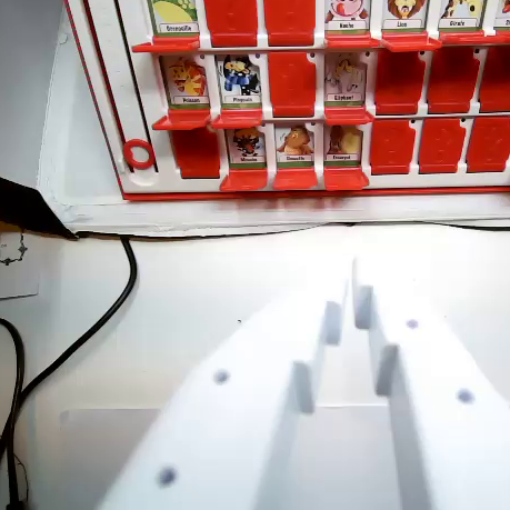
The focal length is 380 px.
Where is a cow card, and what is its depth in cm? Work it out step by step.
Pixel: (458, 16)
Edges: (442, 1), (483, 6)
Apparent span = √((483 − 442)² + (6 − 1)²) = 41 px
Physical span ≈ 2.3 cm
Distance = focal length × physical span / apparent span = 380 × 2.3 / 41 = 21.3 cm
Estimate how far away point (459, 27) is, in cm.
22.0
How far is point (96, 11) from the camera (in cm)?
20.6
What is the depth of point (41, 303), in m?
0.259
